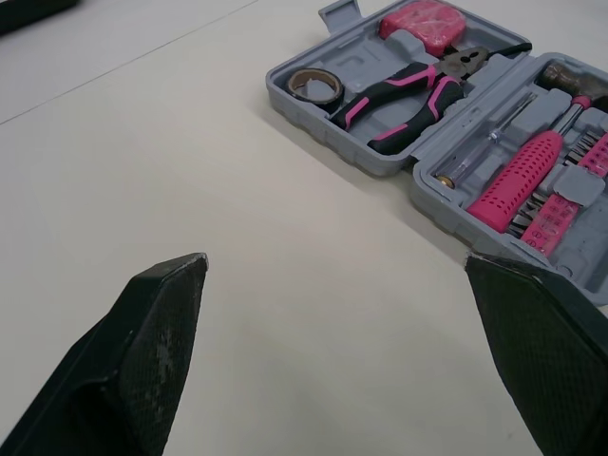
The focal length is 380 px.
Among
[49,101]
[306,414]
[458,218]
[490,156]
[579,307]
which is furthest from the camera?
[49,101]

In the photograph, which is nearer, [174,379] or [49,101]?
[174,379]

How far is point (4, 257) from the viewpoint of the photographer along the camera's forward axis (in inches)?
8.00

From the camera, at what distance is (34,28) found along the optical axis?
1.115 feet

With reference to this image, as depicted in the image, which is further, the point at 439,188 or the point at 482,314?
the point at 439,188

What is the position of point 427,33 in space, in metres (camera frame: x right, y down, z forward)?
(0.097, -0.157, 0.301)

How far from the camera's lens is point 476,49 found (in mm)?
296

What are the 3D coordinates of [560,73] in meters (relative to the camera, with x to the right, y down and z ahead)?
(0.190, -0.116, 0.280)

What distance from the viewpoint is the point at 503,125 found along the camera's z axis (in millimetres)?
251

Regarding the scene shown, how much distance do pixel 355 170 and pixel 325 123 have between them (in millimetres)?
35

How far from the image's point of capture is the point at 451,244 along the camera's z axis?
21.2 cm

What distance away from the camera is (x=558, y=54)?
11.36 inches

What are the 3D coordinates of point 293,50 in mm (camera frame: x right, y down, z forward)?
(-12, -151, 318)

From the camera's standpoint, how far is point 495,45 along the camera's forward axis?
0.309 m

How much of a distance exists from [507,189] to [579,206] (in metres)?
0.040

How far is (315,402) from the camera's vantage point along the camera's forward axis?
16.5cm

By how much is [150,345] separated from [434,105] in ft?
0.796

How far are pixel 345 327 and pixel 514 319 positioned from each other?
0.114m

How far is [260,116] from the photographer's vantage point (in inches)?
10.58

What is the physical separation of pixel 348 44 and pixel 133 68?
0.580 feet

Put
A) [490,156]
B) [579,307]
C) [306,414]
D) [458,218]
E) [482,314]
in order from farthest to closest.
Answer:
[490,156] > [458,218] > [306,414] > [482,314] > [579,307]

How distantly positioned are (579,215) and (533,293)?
186 mm

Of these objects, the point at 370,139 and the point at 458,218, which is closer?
the point at 458,218
